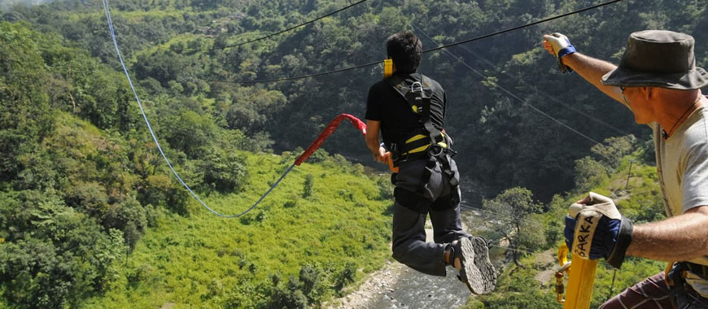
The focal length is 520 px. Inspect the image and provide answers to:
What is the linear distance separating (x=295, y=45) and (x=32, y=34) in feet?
72.5

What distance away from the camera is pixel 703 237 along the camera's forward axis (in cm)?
135

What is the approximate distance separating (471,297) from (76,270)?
12390mm

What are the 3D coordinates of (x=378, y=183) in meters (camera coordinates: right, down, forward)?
(1.29, 1.55, 27.69)

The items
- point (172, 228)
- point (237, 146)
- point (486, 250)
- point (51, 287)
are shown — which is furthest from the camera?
point (237, 146)

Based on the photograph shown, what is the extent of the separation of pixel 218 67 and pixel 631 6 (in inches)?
1322

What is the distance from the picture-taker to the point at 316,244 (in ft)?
68.1

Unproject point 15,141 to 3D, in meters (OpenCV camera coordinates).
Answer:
(-12.51, -0.50, 19.06)

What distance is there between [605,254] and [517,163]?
93.6 ft

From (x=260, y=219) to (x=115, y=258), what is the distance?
6394 mm

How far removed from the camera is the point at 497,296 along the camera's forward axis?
608 inches

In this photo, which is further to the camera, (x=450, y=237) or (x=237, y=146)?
(x=237, y=146)

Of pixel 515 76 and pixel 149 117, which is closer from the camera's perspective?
pixel 149 117

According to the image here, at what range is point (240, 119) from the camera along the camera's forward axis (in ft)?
121

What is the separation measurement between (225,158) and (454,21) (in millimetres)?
23779

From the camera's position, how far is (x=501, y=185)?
28.5 metres

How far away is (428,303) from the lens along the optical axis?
57.5 ft

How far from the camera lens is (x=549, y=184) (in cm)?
2717

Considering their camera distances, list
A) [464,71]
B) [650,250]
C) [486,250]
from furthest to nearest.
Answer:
[464,71] > [486,250] > [650,250]

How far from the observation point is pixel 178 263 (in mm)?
18391

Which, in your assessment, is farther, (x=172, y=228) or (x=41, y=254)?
(x=172, y=228)

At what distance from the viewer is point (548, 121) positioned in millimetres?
28750

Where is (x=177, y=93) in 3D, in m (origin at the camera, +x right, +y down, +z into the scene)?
(-13.89, -4.76, 40.44)
